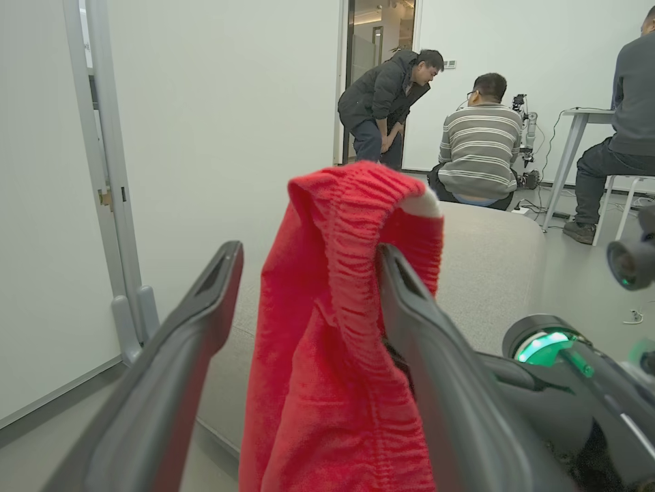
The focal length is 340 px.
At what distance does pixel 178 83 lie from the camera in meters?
0.80

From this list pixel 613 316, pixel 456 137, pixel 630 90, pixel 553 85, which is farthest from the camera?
pixel 553 85

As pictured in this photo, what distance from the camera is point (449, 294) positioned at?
0.60 meters

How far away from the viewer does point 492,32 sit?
357.3 centimetres

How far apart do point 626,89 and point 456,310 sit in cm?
187.8

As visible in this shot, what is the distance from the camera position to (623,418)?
116mm

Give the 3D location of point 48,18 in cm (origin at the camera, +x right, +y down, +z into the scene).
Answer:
(-51.1, -42.0, 54.2)

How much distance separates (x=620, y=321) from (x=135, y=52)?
174.9 cm

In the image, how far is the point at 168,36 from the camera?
0.75 metres

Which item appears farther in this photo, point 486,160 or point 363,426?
point 486,160

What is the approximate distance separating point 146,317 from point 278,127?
0.74 meters

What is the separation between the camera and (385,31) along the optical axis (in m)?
3.93

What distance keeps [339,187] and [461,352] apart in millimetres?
56

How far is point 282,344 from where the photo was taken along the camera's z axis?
0.13m

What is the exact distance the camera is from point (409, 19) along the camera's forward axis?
149.08 inches

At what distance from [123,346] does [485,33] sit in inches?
172.54

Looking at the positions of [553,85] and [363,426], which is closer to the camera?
[363,426]

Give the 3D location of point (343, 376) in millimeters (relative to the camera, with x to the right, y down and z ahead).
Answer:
(5, 43, 114)

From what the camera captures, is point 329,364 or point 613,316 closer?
point 329,364

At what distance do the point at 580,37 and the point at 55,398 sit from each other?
4.55 m

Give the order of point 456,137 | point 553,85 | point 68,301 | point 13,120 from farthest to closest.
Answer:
point 553,85, point 456,137, point 68,301, point 13,120

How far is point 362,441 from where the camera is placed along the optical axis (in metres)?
0.11

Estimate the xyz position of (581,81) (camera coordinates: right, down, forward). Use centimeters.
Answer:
(244.6, -158.2, 329.8)
